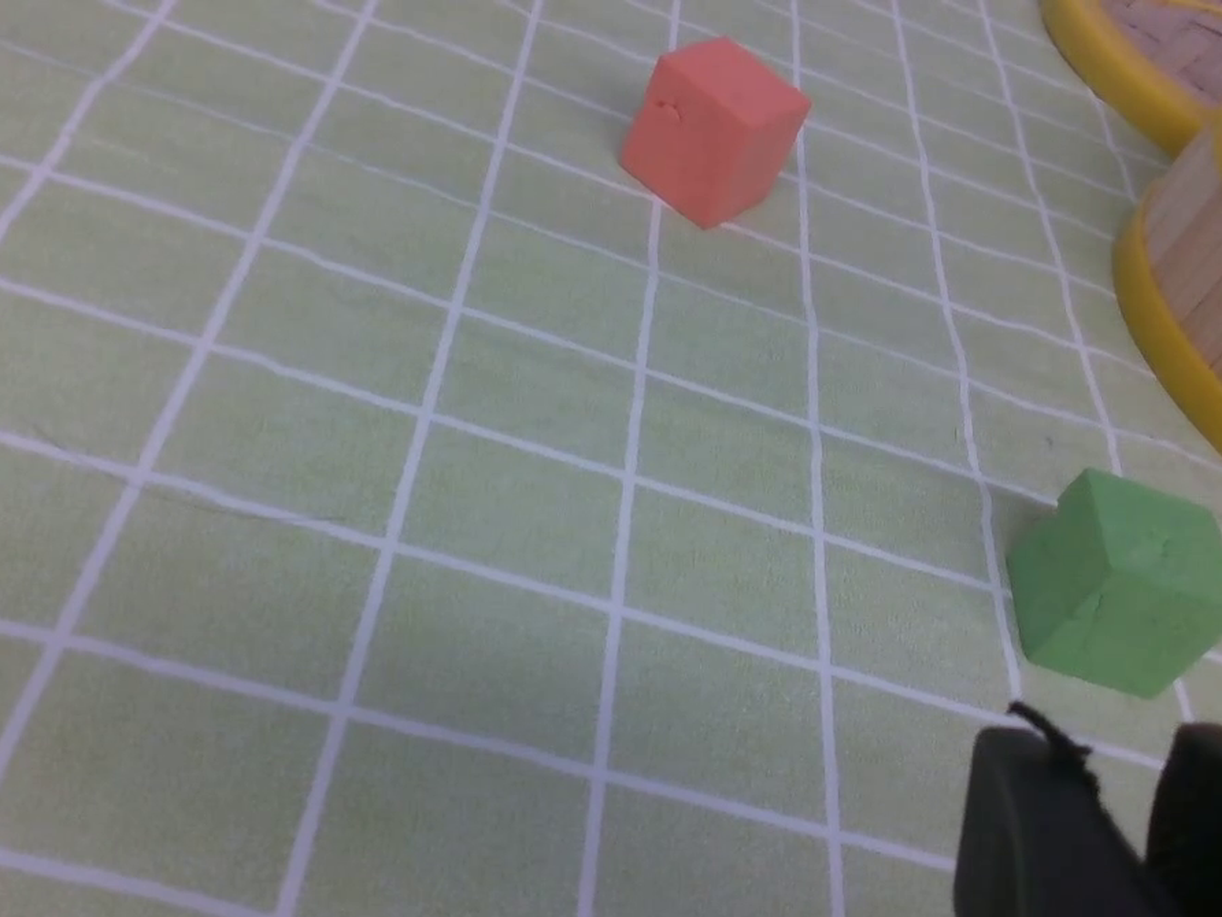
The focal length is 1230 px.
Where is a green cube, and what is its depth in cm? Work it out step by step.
Pixel: (1118, 566)
Opposite edges: (1092, 681), (1159, 493)
Span in pixels = sqrt((1159 - 1092)**2 + (681 - 493)**2) = 200 px
Real span ~ 4.7 cm
Distance from the camera = focal length * real span / span in pixels = 1230 * 4.7 / 200 = 28.9 cm
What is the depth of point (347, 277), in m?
0.295
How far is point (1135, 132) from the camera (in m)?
0.534
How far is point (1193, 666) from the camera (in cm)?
31.2
